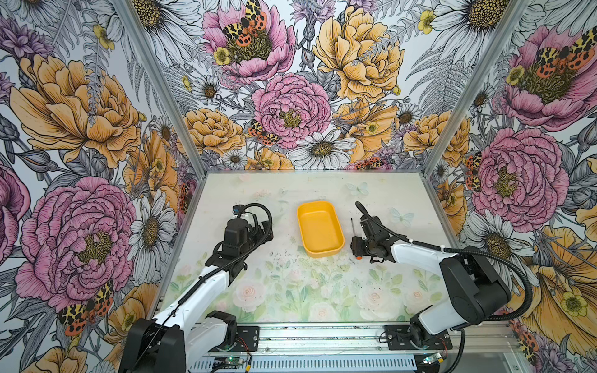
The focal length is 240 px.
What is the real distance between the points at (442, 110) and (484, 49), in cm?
24.4
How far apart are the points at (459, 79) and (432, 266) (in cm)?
77.8
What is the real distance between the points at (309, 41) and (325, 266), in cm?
82.0
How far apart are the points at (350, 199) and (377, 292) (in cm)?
43.5
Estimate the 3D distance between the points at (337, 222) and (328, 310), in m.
0.33
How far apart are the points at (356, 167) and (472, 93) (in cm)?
57.6
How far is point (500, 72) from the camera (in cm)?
81.0
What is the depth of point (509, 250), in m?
0.78
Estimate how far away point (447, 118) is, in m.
1.05
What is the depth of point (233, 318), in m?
0.69
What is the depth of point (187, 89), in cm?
93.7
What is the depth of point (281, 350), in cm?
74.3
